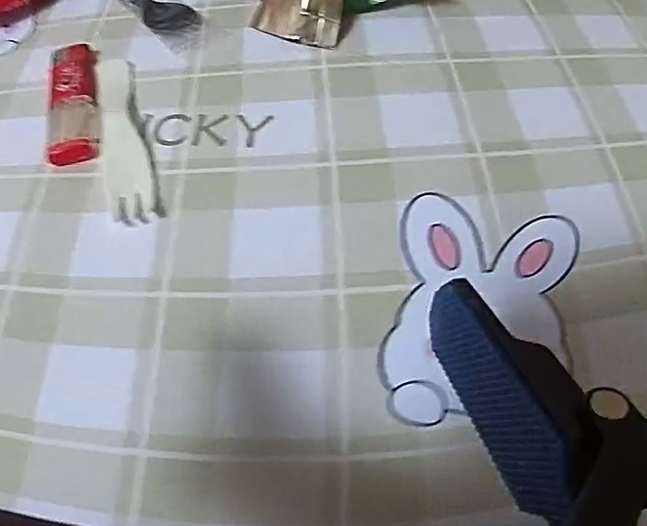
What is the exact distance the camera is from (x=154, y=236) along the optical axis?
0.219 metres

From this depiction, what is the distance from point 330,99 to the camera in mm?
258

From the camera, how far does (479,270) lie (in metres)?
0.211

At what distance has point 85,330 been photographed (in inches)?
7.78

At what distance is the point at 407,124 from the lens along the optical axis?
0.249 metres

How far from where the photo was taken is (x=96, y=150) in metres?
0.240

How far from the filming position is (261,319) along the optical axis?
0.202m

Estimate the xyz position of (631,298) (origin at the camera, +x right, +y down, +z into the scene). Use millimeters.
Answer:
(123, 21, 201)

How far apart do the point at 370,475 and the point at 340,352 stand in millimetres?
45

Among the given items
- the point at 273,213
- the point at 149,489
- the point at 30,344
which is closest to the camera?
the point at 149,489

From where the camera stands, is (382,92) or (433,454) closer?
(433,454)

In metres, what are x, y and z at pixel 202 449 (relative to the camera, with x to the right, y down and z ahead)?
(-0.037, 0.063, 0.178)

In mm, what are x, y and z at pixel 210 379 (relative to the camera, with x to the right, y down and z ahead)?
(-37, 41, 190)

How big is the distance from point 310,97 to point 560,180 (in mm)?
124

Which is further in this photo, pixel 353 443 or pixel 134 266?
pixel 134 266

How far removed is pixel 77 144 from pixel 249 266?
102mm

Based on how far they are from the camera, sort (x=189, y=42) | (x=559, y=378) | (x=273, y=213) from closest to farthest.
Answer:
(x=559, y=378), (x=273, y=213), (x=189, y=42)

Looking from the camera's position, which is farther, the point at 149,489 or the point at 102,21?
the point at 102,21

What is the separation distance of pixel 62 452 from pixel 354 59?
0.224m

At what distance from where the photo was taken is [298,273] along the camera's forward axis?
0.211 m

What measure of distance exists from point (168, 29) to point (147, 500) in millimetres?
248

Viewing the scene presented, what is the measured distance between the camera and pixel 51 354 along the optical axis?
19.2cm
